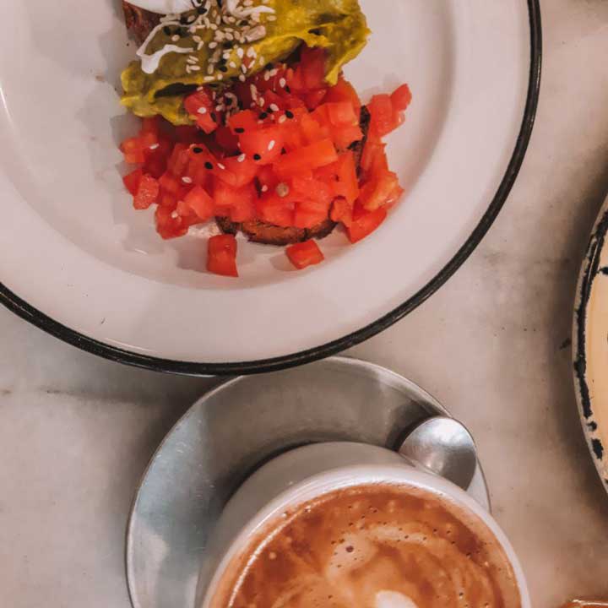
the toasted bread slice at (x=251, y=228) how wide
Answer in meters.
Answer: 0.070
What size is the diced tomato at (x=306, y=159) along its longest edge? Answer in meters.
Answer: 0.022
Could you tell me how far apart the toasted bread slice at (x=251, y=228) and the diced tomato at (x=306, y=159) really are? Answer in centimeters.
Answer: 4.0
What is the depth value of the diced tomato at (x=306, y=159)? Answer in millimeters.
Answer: 372
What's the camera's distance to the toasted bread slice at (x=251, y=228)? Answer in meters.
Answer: 0.398
